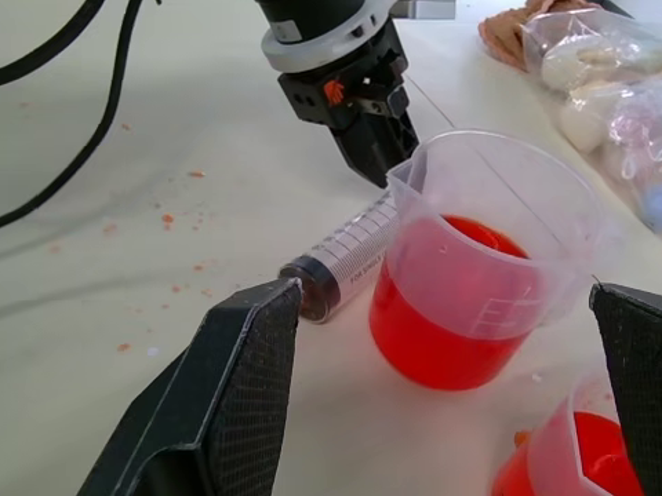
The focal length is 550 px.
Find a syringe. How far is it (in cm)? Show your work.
Pixel: (342, 263)
Opposite edges: (331, 235), (366, 284)
Span in the image = sqrt((366 - 331)^2 + (284 - 235)^2) = 60 px
Actual span: about 3.4 cm
Depth = focal length * actual span / span in the image = 550 * 3.4 / 60 = 31.2 cm
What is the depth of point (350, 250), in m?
0.297
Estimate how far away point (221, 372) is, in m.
0.066
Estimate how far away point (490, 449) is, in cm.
26.8
